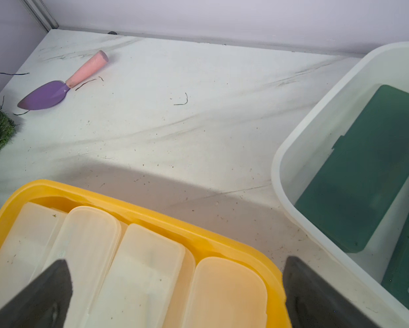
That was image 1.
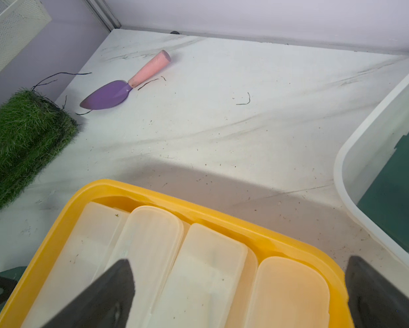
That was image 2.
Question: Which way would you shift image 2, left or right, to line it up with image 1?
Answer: Left.

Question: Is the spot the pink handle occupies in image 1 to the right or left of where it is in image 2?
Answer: Left.

